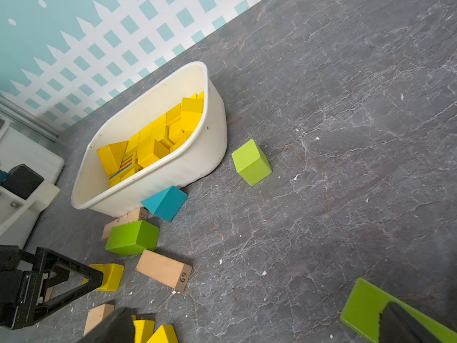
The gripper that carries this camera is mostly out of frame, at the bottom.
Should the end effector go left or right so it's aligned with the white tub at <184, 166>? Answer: Left
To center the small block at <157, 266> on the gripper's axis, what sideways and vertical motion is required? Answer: Left: 4.4 in; down: 4.5 in
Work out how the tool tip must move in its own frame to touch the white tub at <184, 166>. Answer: Left: 3.3 in; down: 1.0 in; forward: 8.3 in
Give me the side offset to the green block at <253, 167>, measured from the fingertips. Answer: Left: 0.1 in
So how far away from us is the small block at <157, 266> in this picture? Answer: Around 11.1 in
